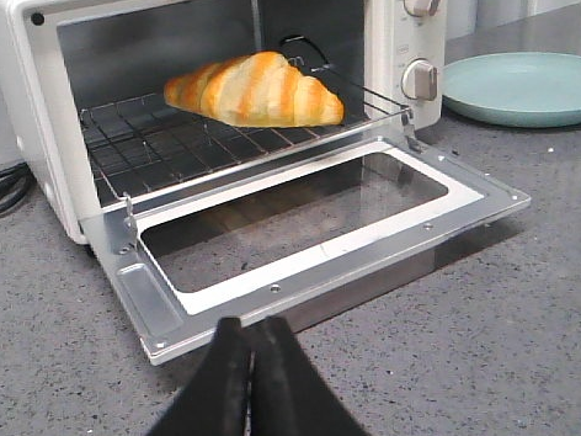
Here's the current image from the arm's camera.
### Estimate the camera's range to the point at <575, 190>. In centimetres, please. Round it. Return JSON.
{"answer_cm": 52}

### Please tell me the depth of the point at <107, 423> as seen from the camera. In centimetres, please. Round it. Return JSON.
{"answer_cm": 33}

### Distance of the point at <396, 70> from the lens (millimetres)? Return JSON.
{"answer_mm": 533}

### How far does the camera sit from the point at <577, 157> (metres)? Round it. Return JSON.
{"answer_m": 0.57}

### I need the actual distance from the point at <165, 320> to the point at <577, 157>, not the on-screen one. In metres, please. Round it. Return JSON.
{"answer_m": 0.41}

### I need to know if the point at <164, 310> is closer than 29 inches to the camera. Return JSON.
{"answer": true}

